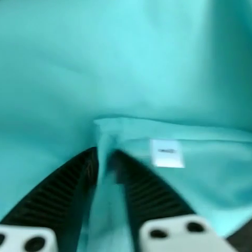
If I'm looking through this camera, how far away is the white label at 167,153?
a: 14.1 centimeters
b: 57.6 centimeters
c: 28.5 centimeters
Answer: a
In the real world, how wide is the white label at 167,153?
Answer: 1.8 centimeters.
